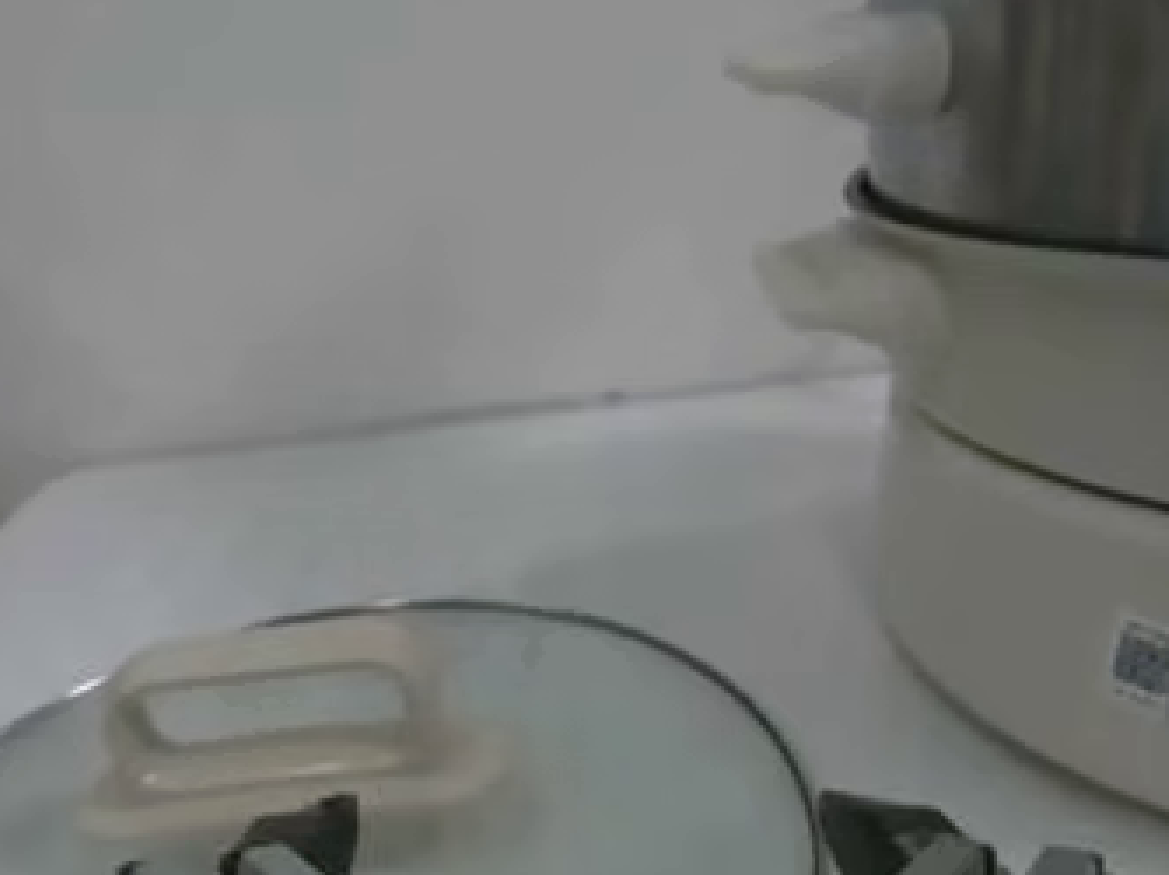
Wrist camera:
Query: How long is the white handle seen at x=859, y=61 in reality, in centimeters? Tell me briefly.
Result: I'd put the white handle seen at x=859, y=61 at 5.6 cm.
